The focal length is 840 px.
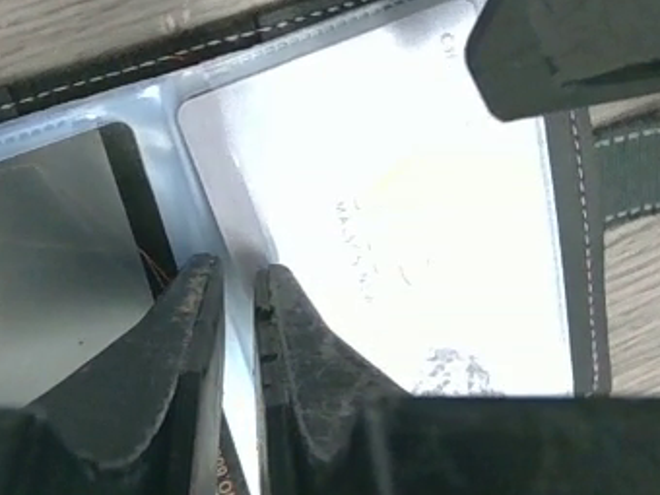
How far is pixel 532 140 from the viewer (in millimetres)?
161

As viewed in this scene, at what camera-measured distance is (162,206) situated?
0.14 m

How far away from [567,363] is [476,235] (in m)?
0.04

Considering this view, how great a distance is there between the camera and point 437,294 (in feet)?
0.54

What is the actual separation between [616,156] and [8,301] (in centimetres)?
11.8

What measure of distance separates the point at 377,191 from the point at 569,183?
0.133 ft

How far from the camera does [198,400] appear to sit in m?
0.10

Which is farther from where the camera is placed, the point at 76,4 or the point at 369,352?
the point at 369,352

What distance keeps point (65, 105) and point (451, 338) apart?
0.284 feet

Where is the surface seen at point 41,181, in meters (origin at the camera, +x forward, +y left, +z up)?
(0.132, 0.047, 0.011)

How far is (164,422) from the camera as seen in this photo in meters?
0.08

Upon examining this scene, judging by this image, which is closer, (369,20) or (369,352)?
(369,20)

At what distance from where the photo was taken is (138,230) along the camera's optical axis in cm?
14.0

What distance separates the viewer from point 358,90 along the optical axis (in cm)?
14.5

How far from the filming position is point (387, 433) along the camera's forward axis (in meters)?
0.04

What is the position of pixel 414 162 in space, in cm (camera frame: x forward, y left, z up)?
(15.3, -1.5, 1.6)

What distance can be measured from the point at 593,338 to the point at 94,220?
4.24 inches

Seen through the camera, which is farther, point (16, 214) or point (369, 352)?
point (369, 352)

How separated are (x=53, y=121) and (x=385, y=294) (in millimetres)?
69

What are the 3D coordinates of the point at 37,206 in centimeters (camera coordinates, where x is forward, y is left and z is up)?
(13.3, 4.8, 0.7)

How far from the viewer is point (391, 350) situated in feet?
0.55
